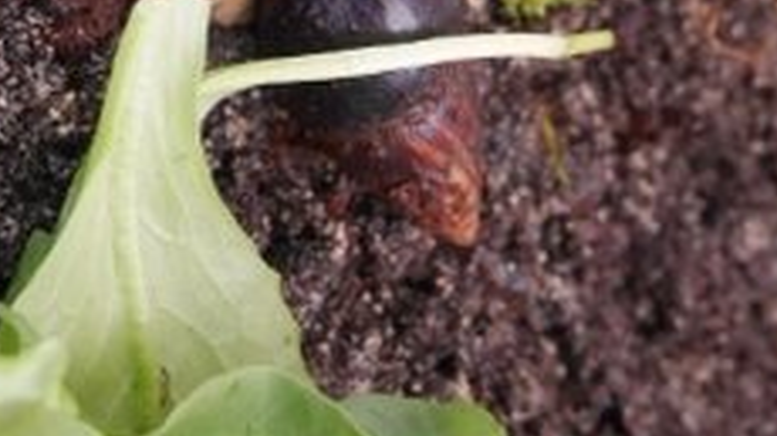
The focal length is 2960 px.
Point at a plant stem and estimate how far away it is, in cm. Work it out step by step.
Location: (396, 59)
Edges: (201, 82), (613, 35)
Apparent size = sqrt((613 - 201)**2 + (82 - 35)**2) = 415 px
True size ~ 4.1 cm
Depth = focal length * true size / apparent size = 2960 * 4.1 / 415 = 29.2 cm
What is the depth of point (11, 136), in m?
0.29
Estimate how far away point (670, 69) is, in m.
0.35
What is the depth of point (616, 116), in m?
0.34
